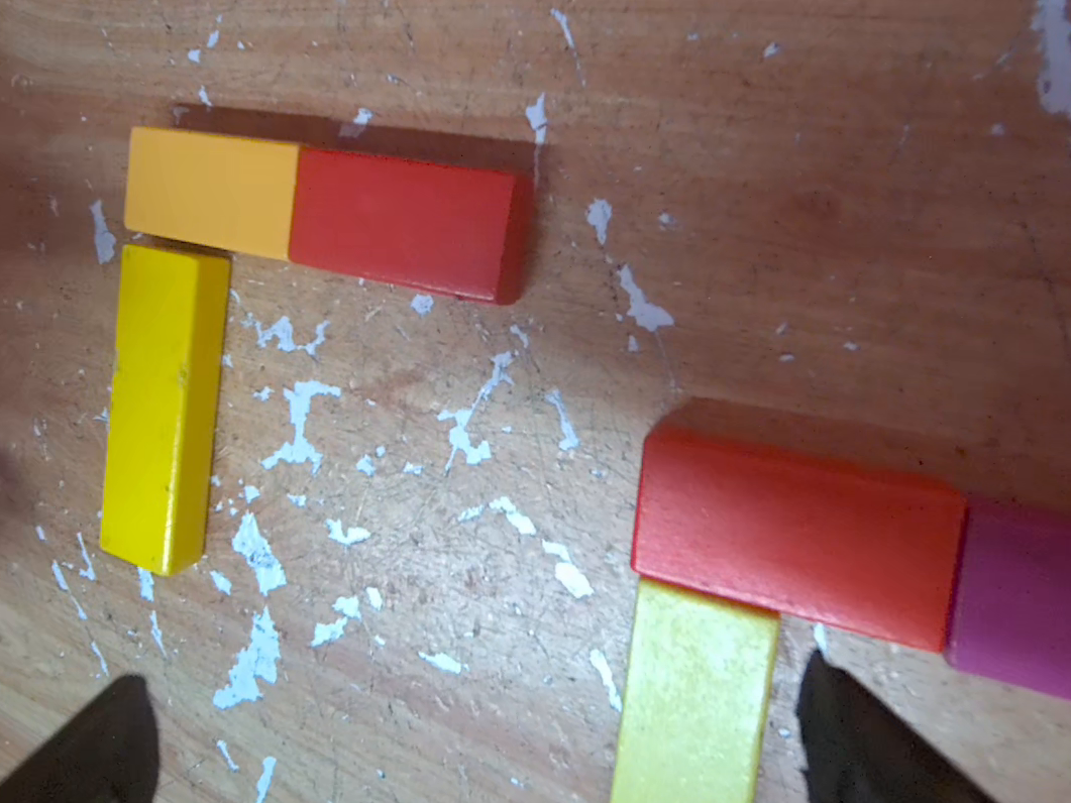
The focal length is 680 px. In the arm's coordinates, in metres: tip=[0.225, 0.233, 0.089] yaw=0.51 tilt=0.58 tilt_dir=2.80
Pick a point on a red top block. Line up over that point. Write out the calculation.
Red top block: at (797, 539)
Where the gripper would land: (609, 537)
Gap right in the picture ≈ 0.042 m
Gap up in the picture ≈ 0.009 m
Picture right, in the arm's axes = (cos(yaw), sin(yaw)) = (cos(0.51), sin(0.51)) = (0.873, 0.488)
Picture up, in the arm's axes = (-sin(yaw), cos(yaw)) = (-0.488, 0.873)
Move = gap right × picture right + gap up × picture up = 0.042 × (0.873, 0.488) + 0.009 × (-0.488, 0.873) = (0.032, 0.028) m
Target = tip + move = (0.225, 0.233) + (0.032, 0.028) = (0.257, 0.261) m
Length of the move = √(0.032² + 0.028²) = 0.043 m
Lined up already (within 0.02 m)? 0.043 ≥ 0.02, so no
